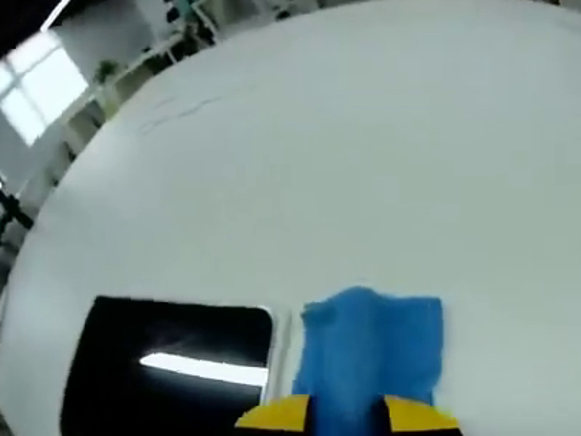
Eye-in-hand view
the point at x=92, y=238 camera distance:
0.365 metres
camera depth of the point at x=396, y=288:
0.165 metres
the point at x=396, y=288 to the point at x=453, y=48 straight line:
0.399 metres
